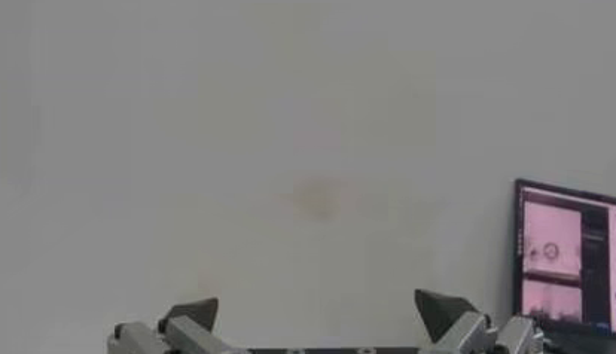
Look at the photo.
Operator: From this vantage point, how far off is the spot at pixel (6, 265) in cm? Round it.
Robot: 67
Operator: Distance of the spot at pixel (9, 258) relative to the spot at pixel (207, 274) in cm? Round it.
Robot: 28
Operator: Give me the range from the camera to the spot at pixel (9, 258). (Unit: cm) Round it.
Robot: 67
